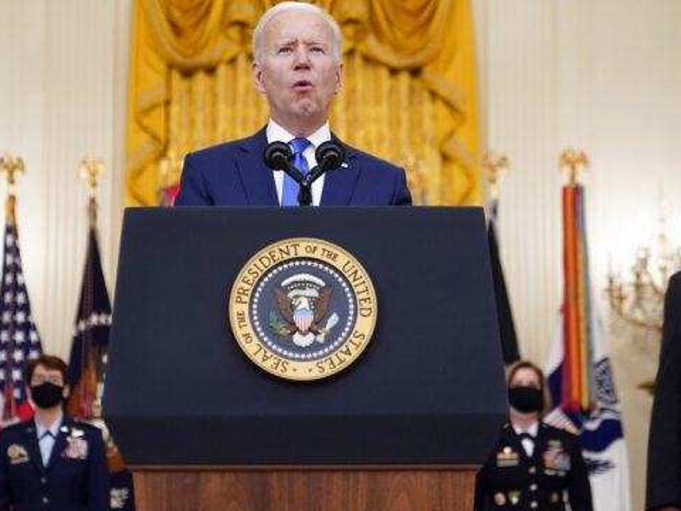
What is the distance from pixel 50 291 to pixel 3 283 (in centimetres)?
59

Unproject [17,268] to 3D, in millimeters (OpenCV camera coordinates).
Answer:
(-2029, 84, 8991)

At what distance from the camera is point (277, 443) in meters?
2.21

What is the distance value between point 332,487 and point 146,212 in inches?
20.9

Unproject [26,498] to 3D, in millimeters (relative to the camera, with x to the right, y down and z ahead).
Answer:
(-1516, 1174, 6880)

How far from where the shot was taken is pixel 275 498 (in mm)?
2200

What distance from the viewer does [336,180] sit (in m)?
2.83

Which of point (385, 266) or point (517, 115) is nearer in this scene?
point (385, 266)

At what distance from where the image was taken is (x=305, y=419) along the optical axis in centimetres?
221

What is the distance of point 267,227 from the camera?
230 cm

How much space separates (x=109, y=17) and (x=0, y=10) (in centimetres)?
77

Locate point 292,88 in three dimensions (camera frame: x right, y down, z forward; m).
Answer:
(-0.09, -0.33, 2.82)

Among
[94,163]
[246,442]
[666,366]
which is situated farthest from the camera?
[94,163]

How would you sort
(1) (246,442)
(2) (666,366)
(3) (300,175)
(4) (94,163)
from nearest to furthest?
(1) (246,442) < (3) (300,175) < (2) (666,366) < (4) (94,163)

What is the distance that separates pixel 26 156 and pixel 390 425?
7915 mm

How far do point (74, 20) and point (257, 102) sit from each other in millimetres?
1396

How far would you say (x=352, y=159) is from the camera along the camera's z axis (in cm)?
286

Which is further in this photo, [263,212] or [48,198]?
[48,198]

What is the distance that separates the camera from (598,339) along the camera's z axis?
354 inches

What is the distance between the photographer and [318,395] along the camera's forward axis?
223cm

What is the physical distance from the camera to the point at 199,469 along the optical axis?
221cm

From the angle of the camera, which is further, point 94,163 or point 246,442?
point 94,163

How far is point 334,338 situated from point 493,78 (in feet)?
25.8
